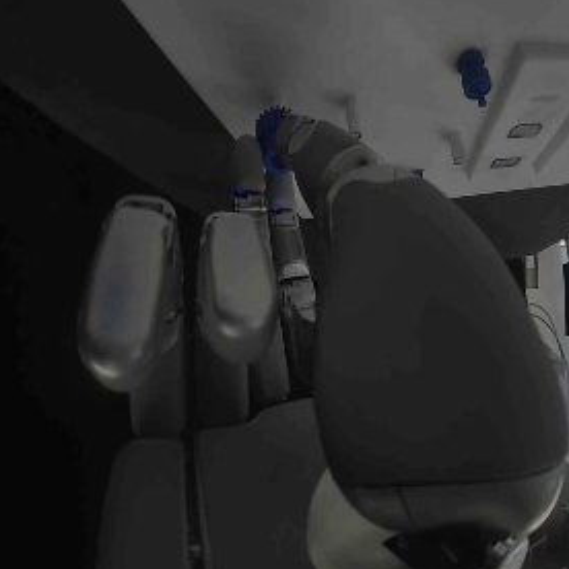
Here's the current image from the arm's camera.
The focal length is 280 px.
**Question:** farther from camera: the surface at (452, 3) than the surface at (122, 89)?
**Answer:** No

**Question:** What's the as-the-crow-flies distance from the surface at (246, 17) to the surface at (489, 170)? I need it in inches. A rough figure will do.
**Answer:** 7

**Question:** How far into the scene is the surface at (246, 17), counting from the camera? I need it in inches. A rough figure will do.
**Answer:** 3

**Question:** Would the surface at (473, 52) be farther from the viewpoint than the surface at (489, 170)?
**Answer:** No

